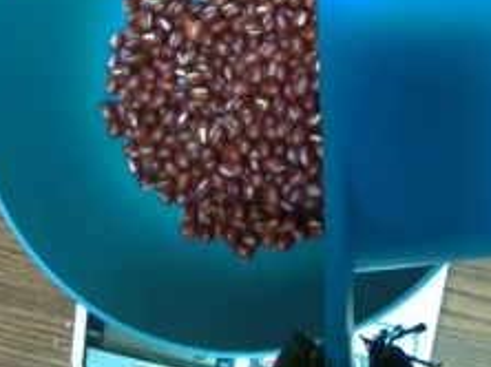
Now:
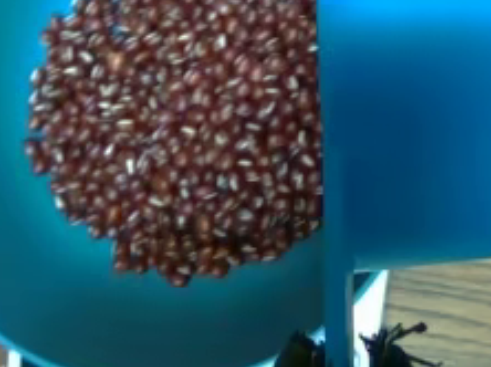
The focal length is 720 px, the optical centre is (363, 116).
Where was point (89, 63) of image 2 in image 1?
[167, 30]
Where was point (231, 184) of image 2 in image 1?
[300, 158]
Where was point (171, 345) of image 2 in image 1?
[231, 313]
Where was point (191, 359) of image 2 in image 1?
[249, 328]
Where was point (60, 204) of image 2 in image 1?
[133, 168]
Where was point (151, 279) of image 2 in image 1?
[217, 247]
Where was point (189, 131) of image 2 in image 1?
[262, 103]
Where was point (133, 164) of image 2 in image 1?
[206, 133]
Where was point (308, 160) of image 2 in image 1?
hidden
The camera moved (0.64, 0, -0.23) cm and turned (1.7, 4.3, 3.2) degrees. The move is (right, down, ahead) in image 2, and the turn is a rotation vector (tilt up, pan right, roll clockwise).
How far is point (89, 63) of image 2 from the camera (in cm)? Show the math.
Same point in image 1: (167, 30)
Lens distortion: small
With the camera's turn undone = (167, 30) rotated by (-1.7, -4.3, -3.2) degrees = (104, 63)
Parallax in x = 104 − 89 = 15 px
Pixels from centre = 104 − 363 = -259 px
Depth = (focal length × move right − pixels from centre × move ahead) / parallax = (720 × 0.64 − (-259) × (-0.23)) / 15 = (460.8 − 59.57) / 15 = 401.23 / 15 = 26.7 cm
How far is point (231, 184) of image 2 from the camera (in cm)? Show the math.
Same point in image 1: (300, 158)
Lens distortion: small
With the camera's turn undone = (300, 158) rotated by (-1.7, -4.3, -3.2) degrees = (248, 185)
Parallax in x = 248 − 231 = 17 px
Pixels from centre = 248 − 363 = -115 px
Depth = (focal length × move right − pixels from centre × move ahead) / parallax = (720 × 0.64 − (-115) × (-0.23)) / 17 = (460.8 − 26.45) / 17 = 434.35 / 17 = 25.6 cm
